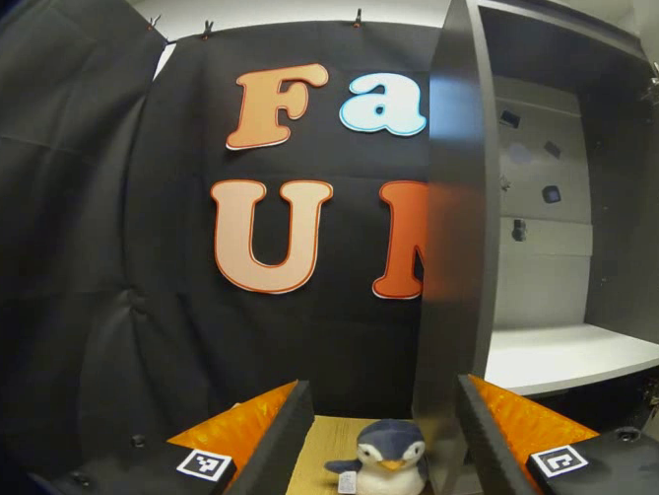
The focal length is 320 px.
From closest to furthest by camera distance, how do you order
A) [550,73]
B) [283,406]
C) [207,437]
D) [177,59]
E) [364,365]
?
[207,437]
[283,406]
[550,73]
[364,365]
[177,59]

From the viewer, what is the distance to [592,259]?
47.1 cm

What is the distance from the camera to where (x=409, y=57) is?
0.738 metres

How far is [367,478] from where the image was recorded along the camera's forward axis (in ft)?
1.162

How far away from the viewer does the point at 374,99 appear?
734mm

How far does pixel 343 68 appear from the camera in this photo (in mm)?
763

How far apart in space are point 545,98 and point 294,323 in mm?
835

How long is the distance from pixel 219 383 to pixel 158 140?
2.608 feet

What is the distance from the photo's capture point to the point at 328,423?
657 millimetres

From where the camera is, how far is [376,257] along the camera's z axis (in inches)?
26.80

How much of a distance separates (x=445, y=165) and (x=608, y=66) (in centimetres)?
42.9

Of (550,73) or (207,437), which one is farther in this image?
(550,73)

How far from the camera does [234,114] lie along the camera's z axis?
0.771 m

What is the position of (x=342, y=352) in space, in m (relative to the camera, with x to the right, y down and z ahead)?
(0.023, 0.276, 0.694)

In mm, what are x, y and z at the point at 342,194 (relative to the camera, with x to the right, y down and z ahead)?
(27, -135, 701)

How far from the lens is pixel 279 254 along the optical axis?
28.40 inches

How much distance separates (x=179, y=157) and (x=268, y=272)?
0.451 meters

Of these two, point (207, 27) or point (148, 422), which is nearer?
point (148, 422)

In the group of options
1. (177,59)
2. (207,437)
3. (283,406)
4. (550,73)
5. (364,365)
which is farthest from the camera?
(177,59)

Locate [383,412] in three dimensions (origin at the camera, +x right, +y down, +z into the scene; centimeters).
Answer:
(11.7, 46.5, 67.4)

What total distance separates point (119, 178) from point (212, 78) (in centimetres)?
43.5

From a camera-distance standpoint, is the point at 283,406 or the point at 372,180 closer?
the point at 283,406

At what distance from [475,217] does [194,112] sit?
0.861 meters
